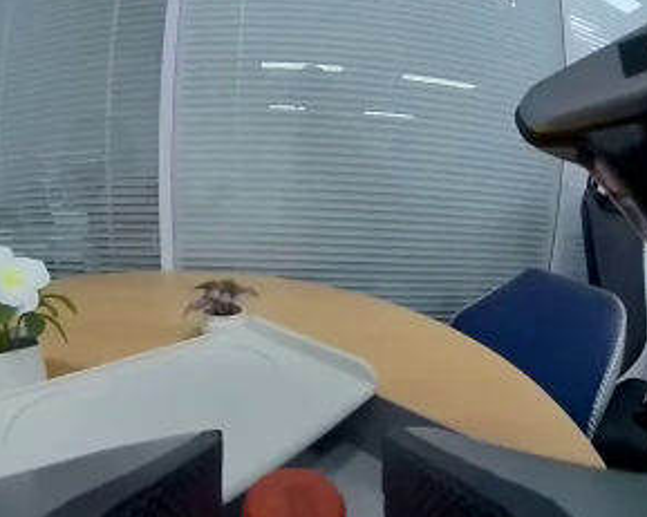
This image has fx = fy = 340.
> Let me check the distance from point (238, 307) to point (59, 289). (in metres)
~0.463 m
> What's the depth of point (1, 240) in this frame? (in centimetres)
~75.8 cm
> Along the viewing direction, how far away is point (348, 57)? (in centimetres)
~78.4 cm
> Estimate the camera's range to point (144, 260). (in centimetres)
~82.2 cm
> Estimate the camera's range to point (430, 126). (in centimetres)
~83.9 cm
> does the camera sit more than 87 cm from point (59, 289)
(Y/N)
N
